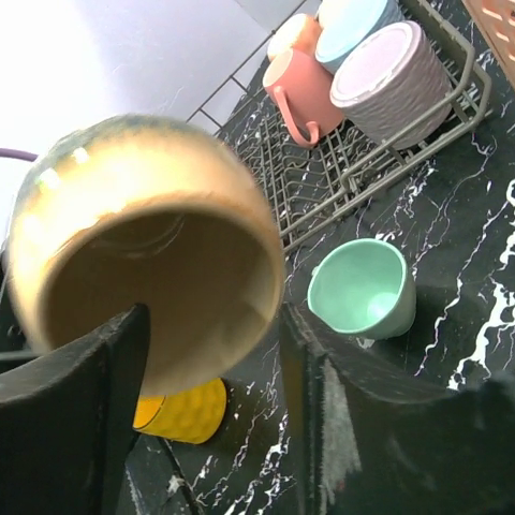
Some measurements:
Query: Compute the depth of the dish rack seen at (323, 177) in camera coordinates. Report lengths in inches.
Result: Estimated at 22 in.
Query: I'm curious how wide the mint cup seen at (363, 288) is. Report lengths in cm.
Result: 9 cm or so.
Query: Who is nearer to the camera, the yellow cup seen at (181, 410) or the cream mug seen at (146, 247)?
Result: Pretty sure it's the cream mug.
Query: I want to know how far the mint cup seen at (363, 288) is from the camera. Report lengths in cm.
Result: Depth: 39 cm.
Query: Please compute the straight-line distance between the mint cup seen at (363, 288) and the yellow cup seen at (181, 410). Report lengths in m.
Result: Around 0.23 m, point to point.
